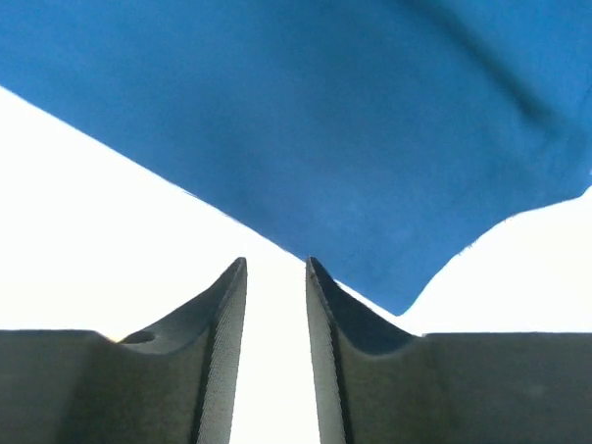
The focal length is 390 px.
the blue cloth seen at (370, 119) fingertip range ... 8.2 cm
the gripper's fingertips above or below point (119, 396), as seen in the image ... above
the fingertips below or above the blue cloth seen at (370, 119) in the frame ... below
